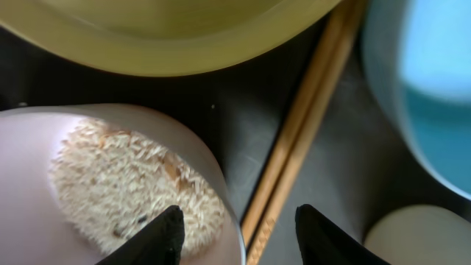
**Should a rope on the yellow plate at <151, 37> be pulled rightwards to centre it in the frame?**
yes

**For someone behind the camera facing the same way, is the yellow plate at <151, 37> on their left-hand side?**
yes

